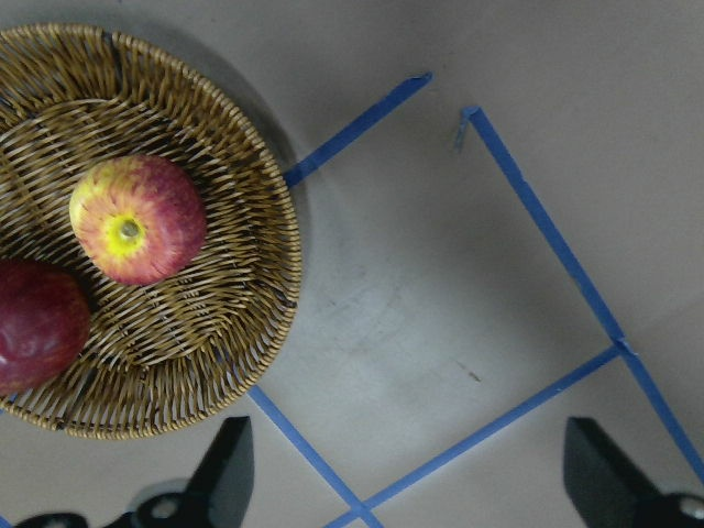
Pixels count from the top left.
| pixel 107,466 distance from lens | 39 cm |
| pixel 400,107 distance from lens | 32 cm |
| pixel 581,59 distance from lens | 32 cm |
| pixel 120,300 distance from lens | 35 cm |
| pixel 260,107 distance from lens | 32 cm |
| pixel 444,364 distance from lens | 37 cm |
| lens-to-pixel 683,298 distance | 37 cm |
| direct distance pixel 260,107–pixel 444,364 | 22 cm |
